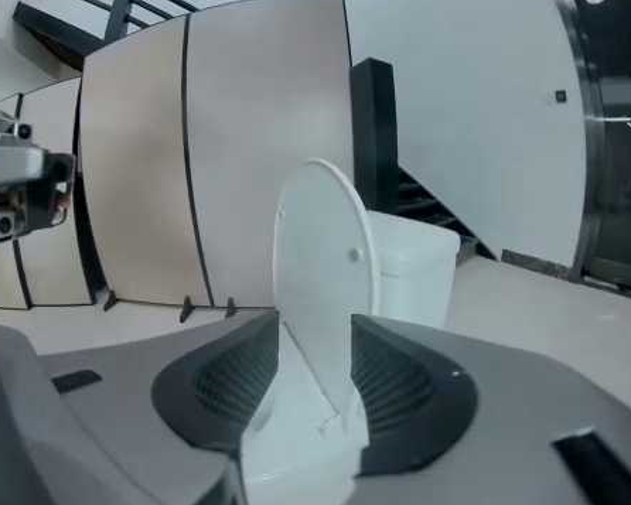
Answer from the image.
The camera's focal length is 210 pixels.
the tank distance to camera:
21 centimetres
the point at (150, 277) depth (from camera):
122 centimetres
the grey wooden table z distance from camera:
Not found
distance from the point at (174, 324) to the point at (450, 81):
295 centimetres
